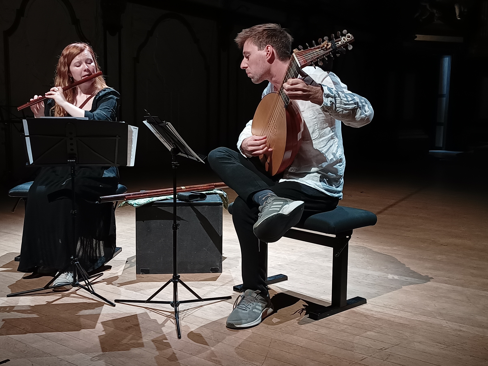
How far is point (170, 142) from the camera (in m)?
2.178
